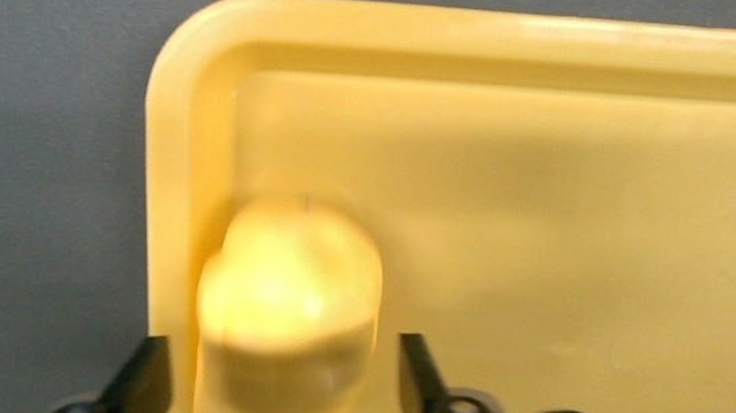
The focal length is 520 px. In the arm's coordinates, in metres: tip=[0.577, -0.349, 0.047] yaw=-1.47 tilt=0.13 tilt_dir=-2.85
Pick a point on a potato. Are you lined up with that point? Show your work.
Potato: pixel (288, 318)
Where the gripper would land: (285, 378)
Error right in the image ≈ 0.002 m
Error up in the image ≈ 0.021 m
Image right, in the arm's axes = (cos(yaw), sin(yaw)) = (cos(-1.47), sin(-1.47)) = (0.101, -0.995)
Image up, in the arm's axes = (-sin(yaw), cos(yaw)) = (0.995, 0.101)
Move = error right * image right + error up * image up = 0.002 * (0.101, -0.995) + 0.021 * (0.995, 0.101) = (0.021, 0.000) m
Target = tip + move = (0.577, -0.349) + (0.021, 0.000) = (0.598, -0.349) m
Distance to move = sqrt(0.021^2 + 0.000^2) = 0.021 m
Lined up (within 0.02 m)? 0.021 >= 0.02, so no
